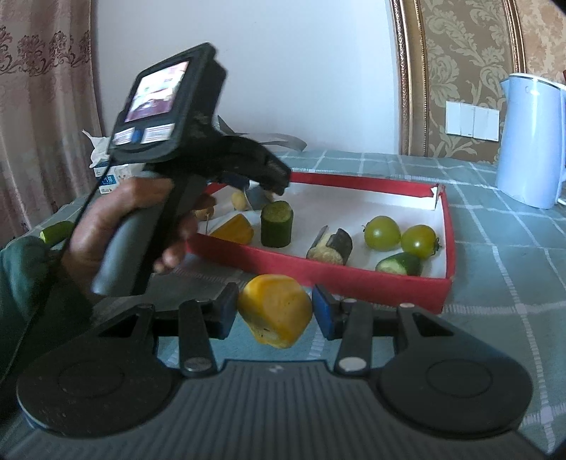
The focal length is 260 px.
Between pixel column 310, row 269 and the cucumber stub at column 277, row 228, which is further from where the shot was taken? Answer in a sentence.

From the camera's viewpoint, the farther of the cucumber stub at column 277, row 228 and pixel column 310, row 269 is the cucumber stub at column 277, row 228.

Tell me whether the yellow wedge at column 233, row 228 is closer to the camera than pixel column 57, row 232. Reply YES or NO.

YES

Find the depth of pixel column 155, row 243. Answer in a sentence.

The photo places pixel column 155, row 243 at a depth of 6.8 in.

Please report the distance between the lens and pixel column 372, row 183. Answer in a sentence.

From the lens, pixel column 372, row 183 is about 13.2 in away.

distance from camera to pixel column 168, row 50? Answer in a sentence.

The camera sees pixel column 168, row 50 at a depth of 30.7 in.

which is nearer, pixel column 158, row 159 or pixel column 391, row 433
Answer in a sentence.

Between pixel column 158, row 159 and pixel column 391, row 433, the one more in the foreground is pixel column 391, row 433.

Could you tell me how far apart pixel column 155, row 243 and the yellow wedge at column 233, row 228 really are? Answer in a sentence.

As the crow flies, pixel column 155, row 243 to the yellow wedge at column 233, row 228 is 4.1 in.

